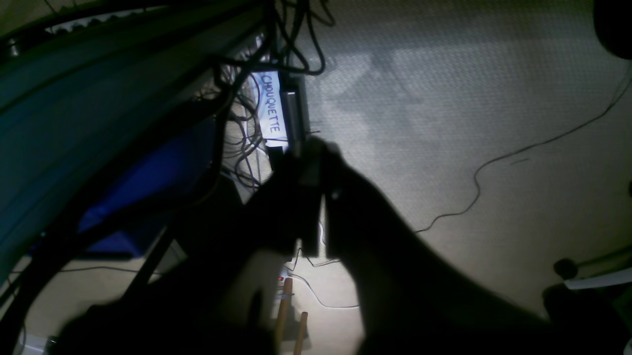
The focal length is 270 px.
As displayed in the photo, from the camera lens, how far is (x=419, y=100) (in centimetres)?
53.3

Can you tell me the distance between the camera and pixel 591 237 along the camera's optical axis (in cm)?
71.8

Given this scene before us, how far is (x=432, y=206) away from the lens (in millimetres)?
681

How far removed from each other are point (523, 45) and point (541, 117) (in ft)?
0.519

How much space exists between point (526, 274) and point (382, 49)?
2.642 feet

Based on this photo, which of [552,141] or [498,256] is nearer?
[552,141]

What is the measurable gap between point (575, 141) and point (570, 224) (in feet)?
0.859

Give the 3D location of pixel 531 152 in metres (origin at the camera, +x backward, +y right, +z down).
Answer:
(-0.585, 0.468, -0.055)

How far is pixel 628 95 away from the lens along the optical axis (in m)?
0.508

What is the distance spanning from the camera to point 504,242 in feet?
2.432

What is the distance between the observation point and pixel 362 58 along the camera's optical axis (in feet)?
1.623

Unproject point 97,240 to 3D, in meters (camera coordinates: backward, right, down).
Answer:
(-0.126, -0.103, 0.029)

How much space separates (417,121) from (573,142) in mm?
340

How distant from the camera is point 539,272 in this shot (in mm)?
804

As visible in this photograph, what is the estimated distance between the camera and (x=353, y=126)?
0.570 metres

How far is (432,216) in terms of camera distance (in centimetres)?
70.0

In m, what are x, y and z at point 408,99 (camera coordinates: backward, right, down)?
(-0.534, 0.183, -0.155)

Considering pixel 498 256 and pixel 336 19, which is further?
pixel 498 256

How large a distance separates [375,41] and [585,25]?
354mm

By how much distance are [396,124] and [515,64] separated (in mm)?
231

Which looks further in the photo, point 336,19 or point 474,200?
point 474,200
